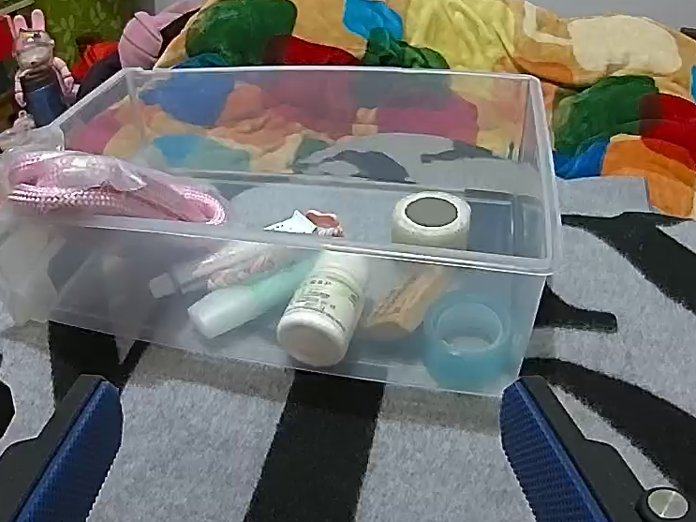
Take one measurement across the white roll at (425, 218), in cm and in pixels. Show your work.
Actual size ≈ 3.6 cm
Edges: (392, 216), (469, 222)
Size in the image = √((469 − 392)² + (222 − 216)²) = 77 px
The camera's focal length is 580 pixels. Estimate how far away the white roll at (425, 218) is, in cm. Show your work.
Distance from the camera = focal length × actual size / size in the image = 580 × 3.6 / 77 = 27.1 cm
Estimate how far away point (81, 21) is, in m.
1.619
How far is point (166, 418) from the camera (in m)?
0.225
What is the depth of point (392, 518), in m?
0.180
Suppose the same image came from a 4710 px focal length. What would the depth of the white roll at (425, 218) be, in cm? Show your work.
Distance from the camera = focal length × actual size / size in the image = 4710 × 3.6 / 77 = 220.2 cm
